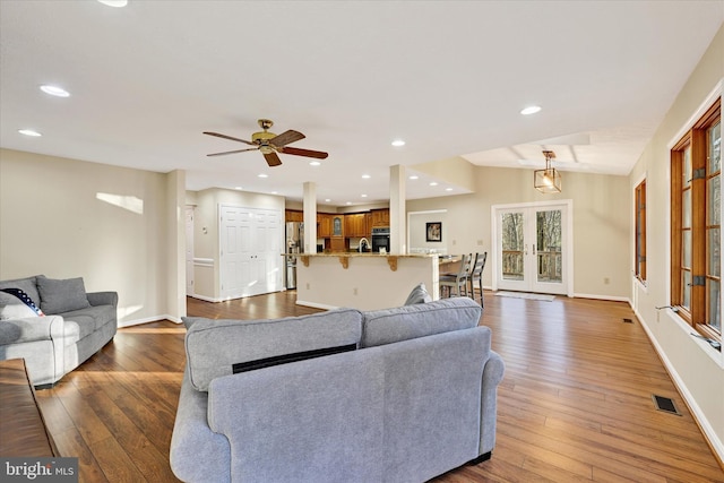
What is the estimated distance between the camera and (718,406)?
6.07 feet

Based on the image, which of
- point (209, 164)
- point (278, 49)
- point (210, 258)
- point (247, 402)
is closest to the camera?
point (247, 402)

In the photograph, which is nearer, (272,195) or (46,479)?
(46,479)

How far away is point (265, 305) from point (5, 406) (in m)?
5.30

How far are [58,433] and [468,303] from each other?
265 centimetres

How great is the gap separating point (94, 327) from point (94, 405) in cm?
125

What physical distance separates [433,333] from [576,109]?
2380 millimetres

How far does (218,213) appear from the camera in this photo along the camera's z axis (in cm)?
667

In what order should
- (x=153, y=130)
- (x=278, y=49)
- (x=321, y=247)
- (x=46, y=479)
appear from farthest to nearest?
(x=321, y=247), (x=153, y=130), (x=278, y=49), (x=46, y=479)

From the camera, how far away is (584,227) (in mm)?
6613

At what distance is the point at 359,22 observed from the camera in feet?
5.45

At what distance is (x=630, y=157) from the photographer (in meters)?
4.72

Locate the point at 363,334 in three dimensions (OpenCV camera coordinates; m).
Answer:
(0.01, 0.43, 1.57)

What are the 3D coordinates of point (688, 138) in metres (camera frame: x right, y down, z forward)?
(2.39, -0.75, 2.47)

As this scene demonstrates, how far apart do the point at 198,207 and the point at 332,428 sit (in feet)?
22.2

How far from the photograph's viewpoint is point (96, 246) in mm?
4508

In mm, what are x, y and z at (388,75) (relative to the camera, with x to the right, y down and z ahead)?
(174, -1088, 2209)

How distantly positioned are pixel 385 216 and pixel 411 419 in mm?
8165

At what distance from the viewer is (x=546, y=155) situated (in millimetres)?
5582

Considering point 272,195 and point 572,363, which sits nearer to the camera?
point 572,363

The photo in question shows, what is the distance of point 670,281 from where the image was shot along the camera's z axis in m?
2.89

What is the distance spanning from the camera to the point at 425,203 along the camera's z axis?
885cm
